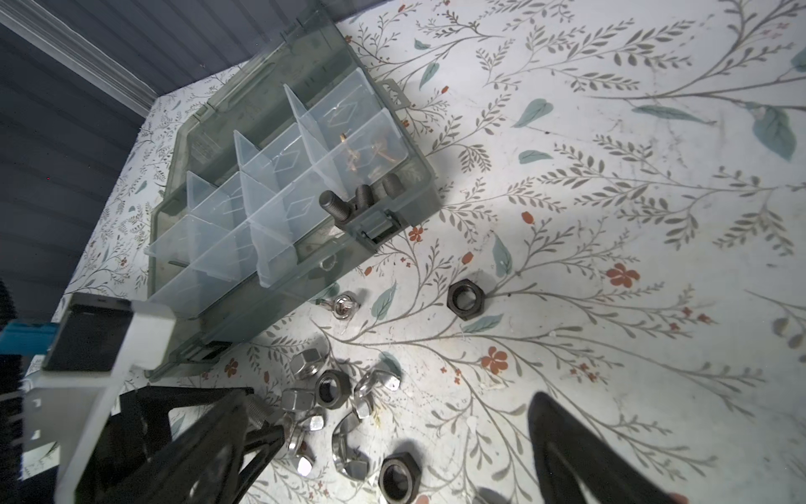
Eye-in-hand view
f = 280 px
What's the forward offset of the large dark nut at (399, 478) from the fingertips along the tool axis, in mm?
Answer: 40
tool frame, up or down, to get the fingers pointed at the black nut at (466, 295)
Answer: down
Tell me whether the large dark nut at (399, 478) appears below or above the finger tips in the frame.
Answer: Below
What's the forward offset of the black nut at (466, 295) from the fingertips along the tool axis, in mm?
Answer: 106
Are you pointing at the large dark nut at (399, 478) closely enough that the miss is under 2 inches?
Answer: No
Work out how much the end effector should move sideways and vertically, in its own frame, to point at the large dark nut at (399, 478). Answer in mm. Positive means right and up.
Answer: (5, -121)
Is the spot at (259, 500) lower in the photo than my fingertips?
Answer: Yes
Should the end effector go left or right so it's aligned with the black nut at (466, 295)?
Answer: right
